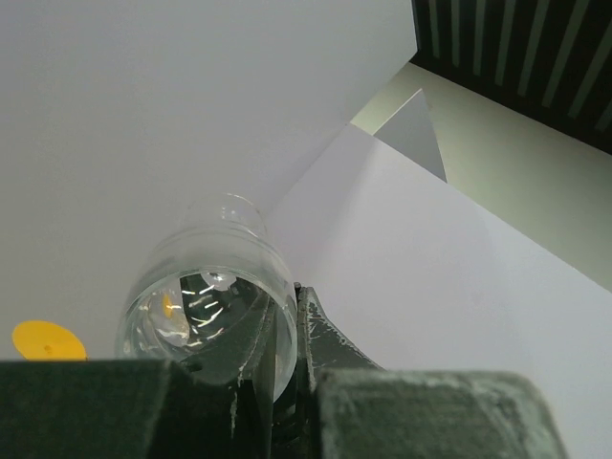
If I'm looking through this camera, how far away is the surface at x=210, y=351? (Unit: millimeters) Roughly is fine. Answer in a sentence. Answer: The camera sees the surface at x=210, y=351 at a depth of 83 mm.
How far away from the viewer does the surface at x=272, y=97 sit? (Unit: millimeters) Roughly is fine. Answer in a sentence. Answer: The z-distance from the camera to the surface at x=272, y=97 is 795 mm.
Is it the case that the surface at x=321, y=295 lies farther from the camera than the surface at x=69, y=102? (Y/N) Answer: Y
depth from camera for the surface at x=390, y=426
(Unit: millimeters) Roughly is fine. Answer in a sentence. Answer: Measured from the camera, the surface at x=390, y=426 is 30 mm away.
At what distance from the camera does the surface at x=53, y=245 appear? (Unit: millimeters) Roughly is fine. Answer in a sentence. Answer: The estimated depth of the surface at x=53, y=245 from the camera is 659 mm.
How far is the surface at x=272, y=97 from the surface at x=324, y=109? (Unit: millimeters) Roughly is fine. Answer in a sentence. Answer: The surface at x=272, y=97 and the surface at x=324, y=109 sit about 185 mm from each other.
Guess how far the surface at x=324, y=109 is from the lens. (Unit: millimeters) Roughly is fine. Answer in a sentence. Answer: The z-distance from the camera to the surface at x=324, y=109 is 936 mm.
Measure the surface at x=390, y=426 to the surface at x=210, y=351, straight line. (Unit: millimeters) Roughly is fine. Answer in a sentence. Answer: The straight-line distance between the surface at x=390, y=426 and the surface at x=210, y=351 is 61 mm.
